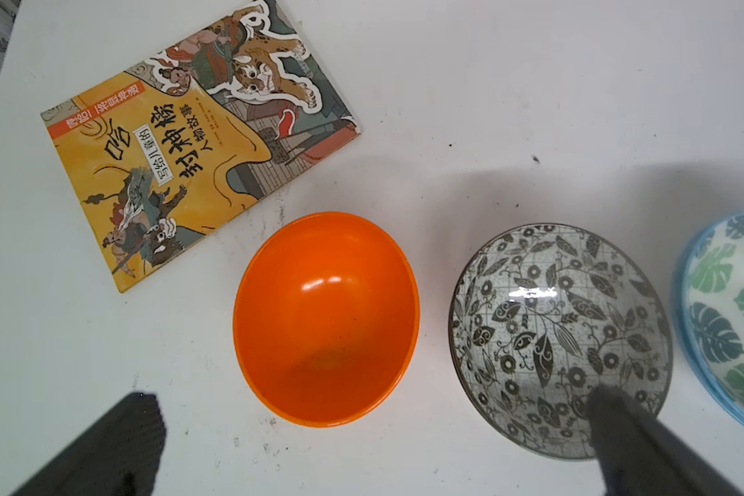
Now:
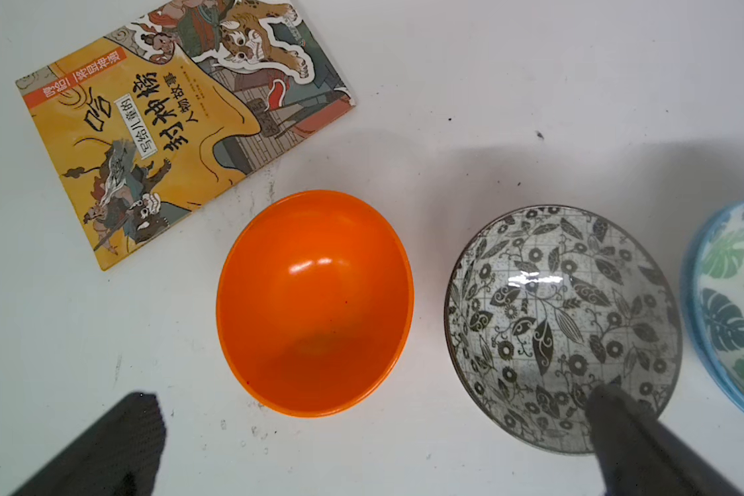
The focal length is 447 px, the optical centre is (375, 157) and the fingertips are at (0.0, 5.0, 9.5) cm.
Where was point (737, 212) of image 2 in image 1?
[721, 228]
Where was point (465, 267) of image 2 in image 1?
[467, 283]
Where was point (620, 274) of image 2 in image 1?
[613, 288]
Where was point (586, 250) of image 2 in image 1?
[581, 266]
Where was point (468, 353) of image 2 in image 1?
[472, 365]
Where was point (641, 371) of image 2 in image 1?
[636, 380]
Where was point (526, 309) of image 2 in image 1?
[526, 324]
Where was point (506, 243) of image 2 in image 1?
[506, 260]
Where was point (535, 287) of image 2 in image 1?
[534, 303]
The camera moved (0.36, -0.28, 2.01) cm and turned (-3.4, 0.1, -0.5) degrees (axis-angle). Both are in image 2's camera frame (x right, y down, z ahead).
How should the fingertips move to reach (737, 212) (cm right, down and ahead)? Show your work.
Same point in image 1: (721, 228)
Lens distortion: small
Corrected for the turn = (721, 228) rotated by (3.4, -0.1, 0.5) degrees = (717, 204)
Shift in x = 717 - 737 = -20 px
Pixels from centre = 717 - 375 = 342 px
Depth = (focal length * move right - pixels from centre * move ahead) / shift = (447 * 0.36 - 342 * 2.01) / (-20) = (160.92 - 687.42) / (-20) = -526.5 / (-20) = 26.3 cm
Right of the camera ~ 21.4 cm
Down from the camera ~ 3.0 cm
Offset = (right, down, depth) - fingertips = (21.4, 3.0, 26.3) - (0.0, 5.0, 9.5) = (21.4, -2.0, 16.8) cm
Between the fingers? no
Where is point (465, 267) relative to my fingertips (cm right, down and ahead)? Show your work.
Same point in image 1: (467, 283)
Lens distortion: small, but non-square pixels can throw off triangulation
Estimated depth ~ 25.9 cm
Right of the camera ~ 5.2 cm
Down from the camera ~ 6.0 cm
Offset = (right, down, depth) - fingertips = (5.2, 6.0, 25.9) - (0.0, 5.0, 9.5) = (5.2, 1.0, 16.4) cm
Between the fingers? no
